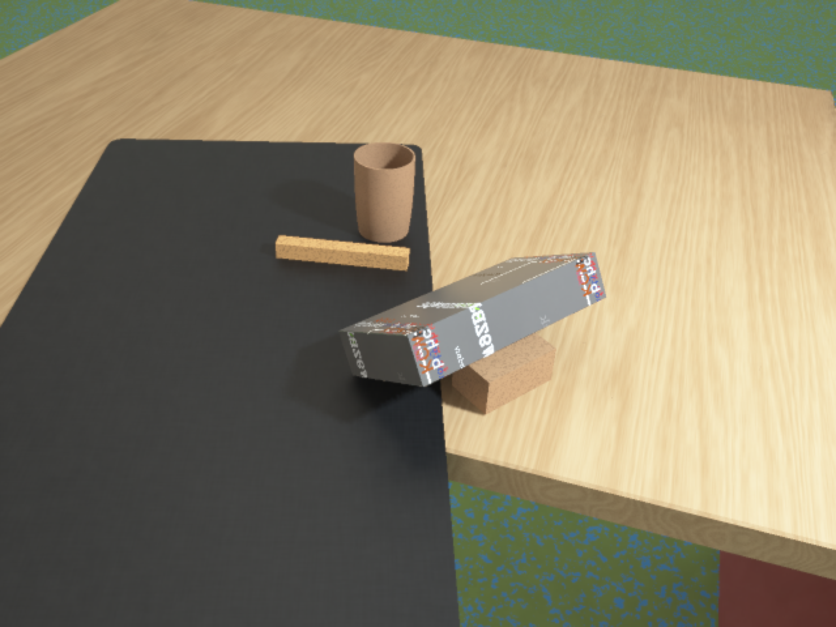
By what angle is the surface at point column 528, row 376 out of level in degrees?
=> 90
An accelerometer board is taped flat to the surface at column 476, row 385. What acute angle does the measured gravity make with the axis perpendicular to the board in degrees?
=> 90
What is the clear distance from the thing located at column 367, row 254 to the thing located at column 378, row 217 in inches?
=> 0.9
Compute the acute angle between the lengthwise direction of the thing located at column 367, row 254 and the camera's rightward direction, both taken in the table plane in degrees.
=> 7
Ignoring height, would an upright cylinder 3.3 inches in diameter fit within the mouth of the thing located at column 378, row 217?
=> nope
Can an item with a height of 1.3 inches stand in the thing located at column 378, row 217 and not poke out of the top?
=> yep
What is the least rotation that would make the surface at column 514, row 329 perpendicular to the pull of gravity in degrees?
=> 58
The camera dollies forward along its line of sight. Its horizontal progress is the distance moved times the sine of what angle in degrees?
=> 53
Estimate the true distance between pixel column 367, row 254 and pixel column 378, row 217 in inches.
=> 1.5
